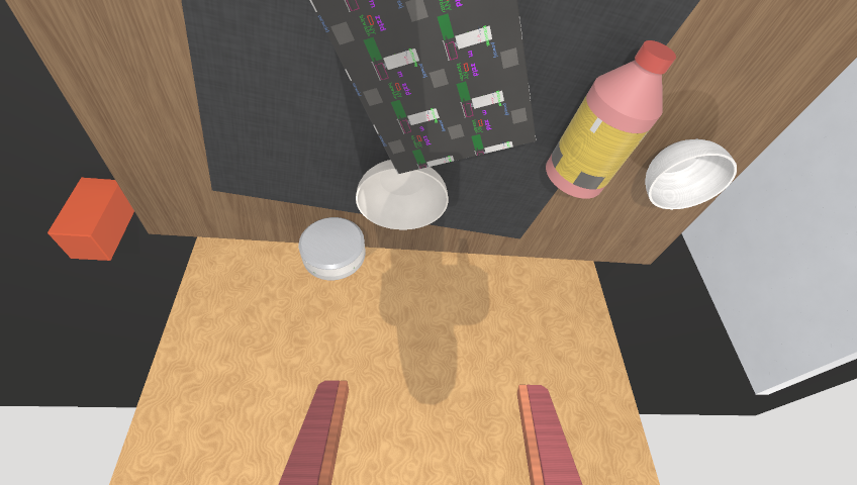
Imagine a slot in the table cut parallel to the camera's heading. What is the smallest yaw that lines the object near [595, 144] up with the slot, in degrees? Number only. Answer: 14
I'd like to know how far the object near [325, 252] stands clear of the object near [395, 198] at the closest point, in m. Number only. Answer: 0.038
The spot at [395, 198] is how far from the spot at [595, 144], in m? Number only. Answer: 0.251
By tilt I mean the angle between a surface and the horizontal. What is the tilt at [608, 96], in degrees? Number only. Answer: 68
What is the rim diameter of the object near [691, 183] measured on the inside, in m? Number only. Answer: 0.086
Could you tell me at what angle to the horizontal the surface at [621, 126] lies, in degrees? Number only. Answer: 18
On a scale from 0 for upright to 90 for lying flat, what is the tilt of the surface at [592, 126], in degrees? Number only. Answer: 35
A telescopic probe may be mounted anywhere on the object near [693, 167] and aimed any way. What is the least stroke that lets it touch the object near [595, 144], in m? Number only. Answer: 0.051
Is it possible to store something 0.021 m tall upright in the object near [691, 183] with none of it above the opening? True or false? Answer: True.
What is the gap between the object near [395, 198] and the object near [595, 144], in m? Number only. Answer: 0.115
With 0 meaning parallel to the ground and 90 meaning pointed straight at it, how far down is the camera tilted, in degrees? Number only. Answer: 36
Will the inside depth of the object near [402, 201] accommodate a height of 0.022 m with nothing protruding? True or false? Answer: True.
